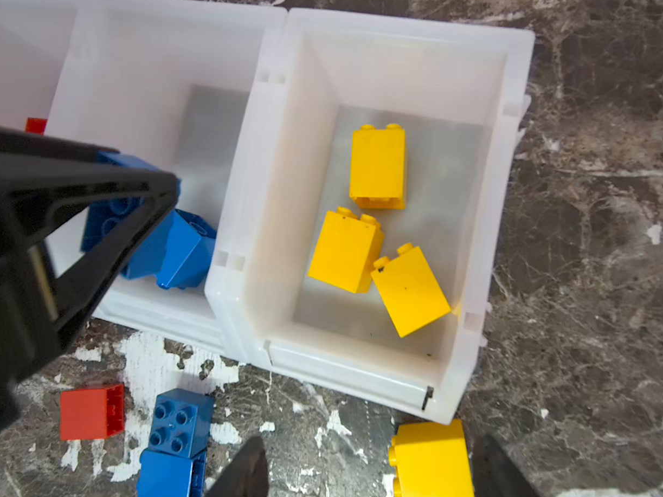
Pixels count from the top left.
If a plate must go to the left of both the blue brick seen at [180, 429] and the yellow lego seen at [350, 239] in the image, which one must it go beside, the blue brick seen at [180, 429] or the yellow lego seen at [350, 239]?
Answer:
the blue brick
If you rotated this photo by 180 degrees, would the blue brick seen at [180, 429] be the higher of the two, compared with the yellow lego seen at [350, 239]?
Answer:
yes
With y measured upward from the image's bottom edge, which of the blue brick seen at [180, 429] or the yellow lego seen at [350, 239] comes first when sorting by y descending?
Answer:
the yellow lego
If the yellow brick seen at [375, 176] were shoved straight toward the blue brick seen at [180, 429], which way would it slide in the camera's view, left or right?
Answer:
left
